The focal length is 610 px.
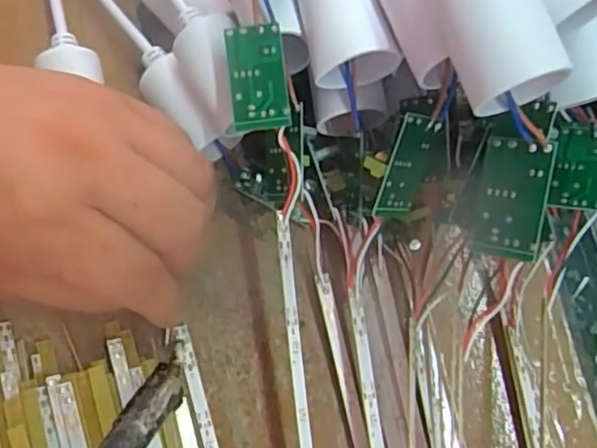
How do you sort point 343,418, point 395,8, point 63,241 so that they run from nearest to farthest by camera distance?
point 63,241, point 395,8, point 343,418

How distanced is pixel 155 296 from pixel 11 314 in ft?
0.28

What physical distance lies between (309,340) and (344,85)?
10.8cm

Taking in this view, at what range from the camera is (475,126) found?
0.24 m

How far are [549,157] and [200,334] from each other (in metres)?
0.16

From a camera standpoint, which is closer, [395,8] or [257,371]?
[395,8]

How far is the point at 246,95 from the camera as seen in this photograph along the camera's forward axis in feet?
0.73

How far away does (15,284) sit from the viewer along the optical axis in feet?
0.71

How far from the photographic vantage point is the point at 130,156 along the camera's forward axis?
0.20 m

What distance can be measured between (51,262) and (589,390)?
0.22 meters

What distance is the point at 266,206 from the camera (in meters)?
0.27

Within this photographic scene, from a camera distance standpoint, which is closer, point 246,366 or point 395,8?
point 395,8

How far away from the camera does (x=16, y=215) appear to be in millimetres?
184

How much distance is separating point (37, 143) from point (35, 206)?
22 millimetres

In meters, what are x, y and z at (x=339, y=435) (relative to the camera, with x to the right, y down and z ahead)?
(0.017, 0.088, 0.254)

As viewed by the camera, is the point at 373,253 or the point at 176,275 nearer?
the point at 176,275

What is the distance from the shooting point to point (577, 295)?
270 millimetres

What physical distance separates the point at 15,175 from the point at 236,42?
0.296ft

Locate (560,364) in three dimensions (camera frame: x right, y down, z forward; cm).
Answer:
(11.1, 5.9, 26.0)

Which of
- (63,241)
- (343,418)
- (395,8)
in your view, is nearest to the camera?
(63,241)

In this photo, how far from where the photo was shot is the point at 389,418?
255mm

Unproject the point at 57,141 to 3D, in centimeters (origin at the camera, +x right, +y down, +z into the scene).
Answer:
(-7.7, -2.6, 19.3)

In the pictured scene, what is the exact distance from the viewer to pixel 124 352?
0.844 feet
